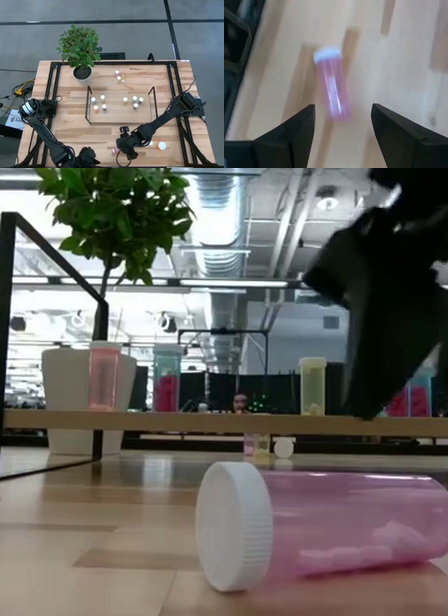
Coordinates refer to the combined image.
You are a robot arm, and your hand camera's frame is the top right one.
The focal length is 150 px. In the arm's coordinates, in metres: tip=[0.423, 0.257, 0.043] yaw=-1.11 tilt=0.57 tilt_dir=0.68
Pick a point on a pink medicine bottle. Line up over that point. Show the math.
Pink medicine bottle: pixel (332, 88)
Going straight down, the gripper lands at: (346, 111)
Error right in the picture ≈ -0.013 m
Error up in the picture ≈ 0.022 m
Picture right, in the arm's axes = (cos(yaw), sin(yaw)) = (cos(-1.11), sin(-1.11)) = (0.445, -0.896)
Picture up, in the arm's axes = (-sin(yaw), cos(yaw)) = (0.896, 0.445)
Move = error right × picture right + error up × picture up = -0.013 × (0.445, -0.896) + 0.022 × (0.896, 0.445) = (0.014, 0.021) m
Goal = tip + move = (0.423, 0.257) + (0.014, 0.021) = (0.437, 0.278) m
Length of the move = √(0.014² + 0.021²) = 0.025 m
Lined up before the move (within 0.02 m)? 0.025 ≥ 0.02, so no
